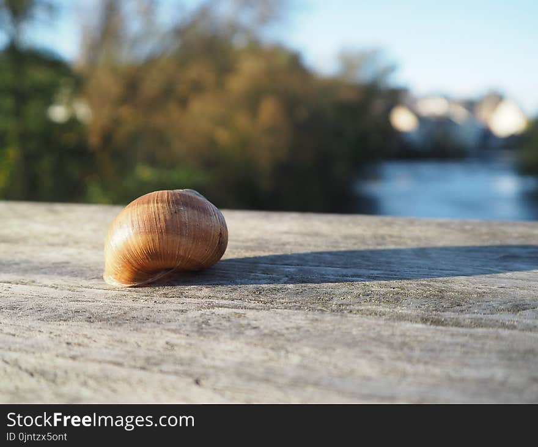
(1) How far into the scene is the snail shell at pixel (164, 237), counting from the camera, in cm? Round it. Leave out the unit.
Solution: 22
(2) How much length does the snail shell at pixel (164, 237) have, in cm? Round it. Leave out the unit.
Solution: 4
